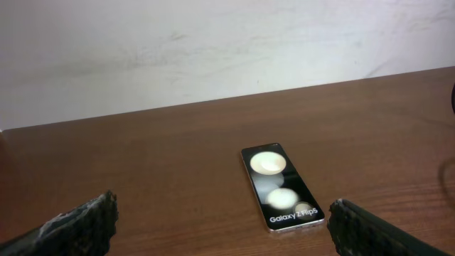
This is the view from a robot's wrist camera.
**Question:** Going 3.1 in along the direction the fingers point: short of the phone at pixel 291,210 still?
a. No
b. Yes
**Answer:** b

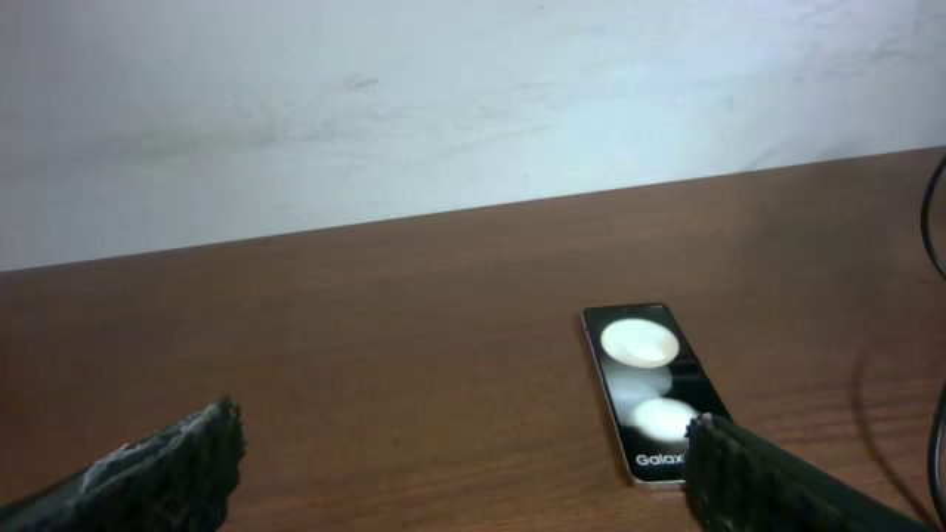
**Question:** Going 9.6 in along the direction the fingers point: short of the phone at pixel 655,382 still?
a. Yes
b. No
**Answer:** b

